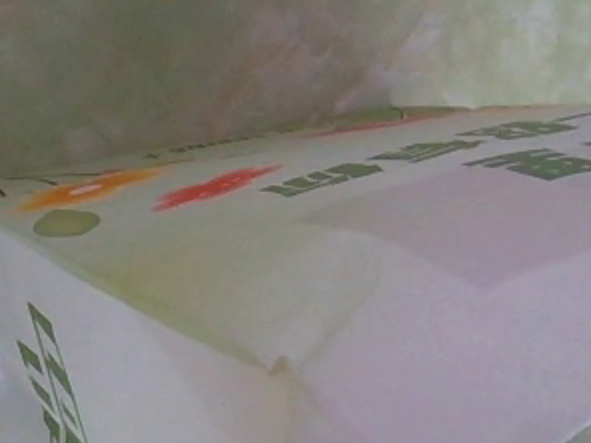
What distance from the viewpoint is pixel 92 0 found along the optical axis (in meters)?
0.299

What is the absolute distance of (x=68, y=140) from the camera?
11.85 inches

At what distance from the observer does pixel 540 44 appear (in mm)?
428

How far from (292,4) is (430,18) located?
0.259ft

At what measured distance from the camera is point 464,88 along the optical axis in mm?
403

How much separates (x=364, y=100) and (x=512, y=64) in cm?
9.8

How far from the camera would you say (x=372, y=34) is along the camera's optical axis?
1.209 feet

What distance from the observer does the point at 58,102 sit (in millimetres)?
297

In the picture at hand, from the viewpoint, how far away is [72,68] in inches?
11.74

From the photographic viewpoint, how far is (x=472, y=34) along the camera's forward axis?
1.316 feet

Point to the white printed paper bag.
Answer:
[494, 318]

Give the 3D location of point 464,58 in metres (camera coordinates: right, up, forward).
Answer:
(0.086, 0.083, 0.400)

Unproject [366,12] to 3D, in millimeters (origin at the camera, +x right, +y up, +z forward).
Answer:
(33, 97, 366)

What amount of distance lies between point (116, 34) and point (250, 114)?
0.067 meters
